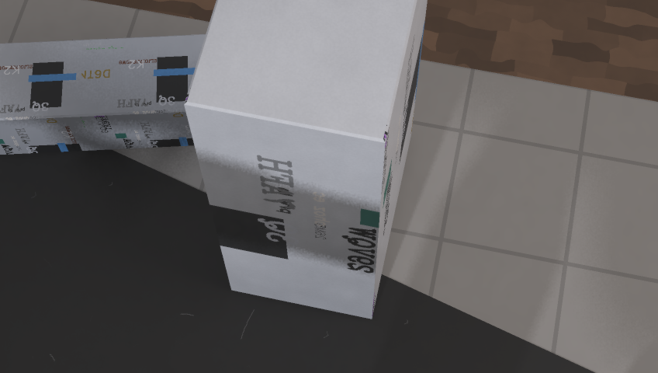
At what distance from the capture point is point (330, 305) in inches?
19.71

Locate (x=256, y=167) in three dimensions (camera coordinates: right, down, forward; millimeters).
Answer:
(-25, -6, 387)

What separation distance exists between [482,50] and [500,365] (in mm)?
1158

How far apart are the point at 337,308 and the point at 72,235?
127 mm

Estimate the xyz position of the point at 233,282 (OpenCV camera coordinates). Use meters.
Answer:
(-0.042, 0.042, 0.501)

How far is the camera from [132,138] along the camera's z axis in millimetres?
532

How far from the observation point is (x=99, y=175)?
53.6 cm

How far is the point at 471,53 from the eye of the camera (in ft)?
5.288

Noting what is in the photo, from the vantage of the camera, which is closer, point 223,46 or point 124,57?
point 223,46

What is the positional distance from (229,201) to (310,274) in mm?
66

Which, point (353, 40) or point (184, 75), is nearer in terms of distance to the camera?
point (353, 40)

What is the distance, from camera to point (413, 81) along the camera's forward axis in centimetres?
45.7

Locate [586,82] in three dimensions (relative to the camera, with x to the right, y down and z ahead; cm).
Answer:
(35.7, -14.4, 159.0)

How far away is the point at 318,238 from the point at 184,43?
141 millimetres

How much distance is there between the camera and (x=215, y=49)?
14.34 inches

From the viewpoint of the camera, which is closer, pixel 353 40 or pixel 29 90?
pixel 353 40

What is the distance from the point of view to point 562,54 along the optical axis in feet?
5.281

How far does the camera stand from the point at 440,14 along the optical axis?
1.640 metres

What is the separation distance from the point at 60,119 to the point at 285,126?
19.0cm

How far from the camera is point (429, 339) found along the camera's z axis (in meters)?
0.501

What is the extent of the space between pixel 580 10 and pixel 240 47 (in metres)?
1.349
